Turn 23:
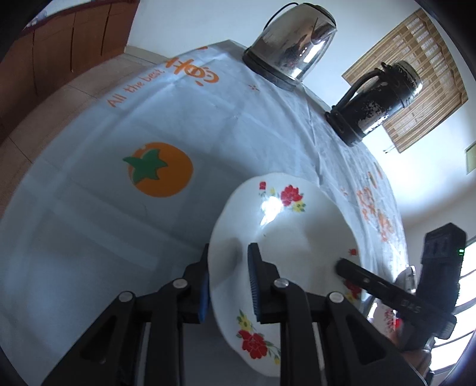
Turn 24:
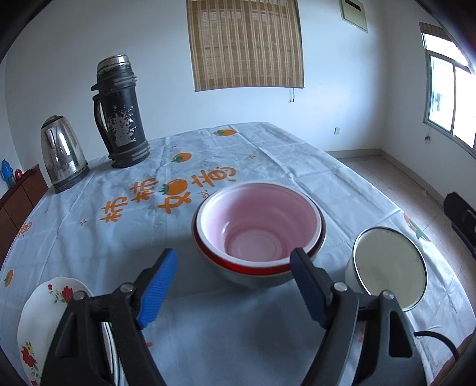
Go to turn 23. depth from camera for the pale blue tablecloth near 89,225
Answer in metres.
0.094m.
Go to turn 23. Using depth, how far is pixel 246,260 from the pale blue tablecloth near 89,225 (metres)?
0.112m.
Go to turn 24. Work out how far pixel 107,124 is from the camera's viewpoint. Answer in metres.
0.380m.
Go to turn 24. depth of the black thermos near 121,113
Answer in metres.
0.370m.
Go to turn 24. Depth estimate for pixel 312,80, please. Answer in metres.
1.591m.
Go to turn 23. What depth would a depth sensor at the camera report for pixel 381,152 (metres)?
1.534m.
